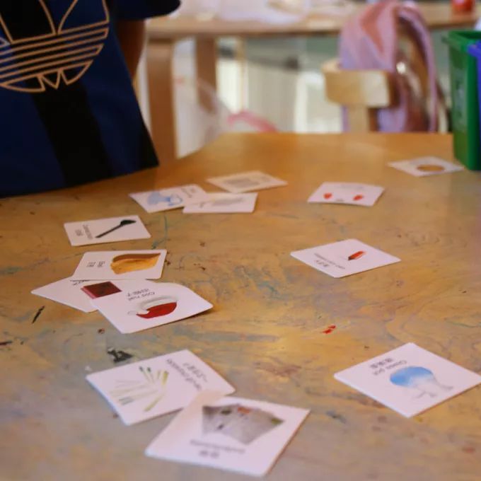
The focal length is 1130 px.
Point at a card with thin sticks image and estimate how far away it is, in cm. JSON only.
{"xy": [156, 385], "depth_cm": 57.4}
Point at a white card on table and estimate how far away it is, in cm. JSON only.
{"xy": [409, 379], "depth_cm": 58.2}
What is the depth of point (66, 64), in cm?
86.3
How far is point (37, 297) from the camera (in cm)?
66.5
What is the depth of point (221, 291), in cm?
67.8
